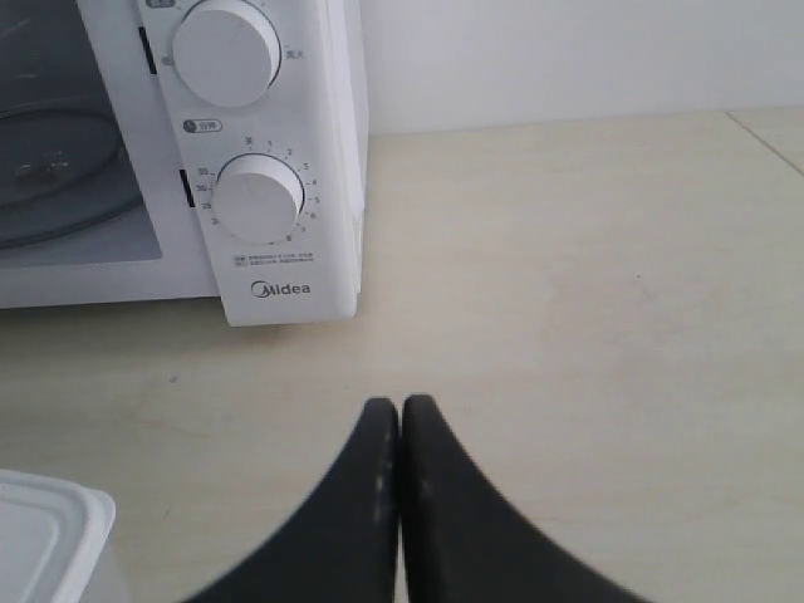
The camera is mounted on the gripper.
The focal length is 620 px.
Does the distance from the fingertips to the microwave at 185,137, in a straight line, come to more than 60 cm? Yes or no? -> no
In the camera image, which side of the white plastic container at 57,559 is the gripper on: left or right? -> right
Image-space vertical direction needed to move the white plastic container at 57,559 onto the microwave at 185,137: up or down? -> up
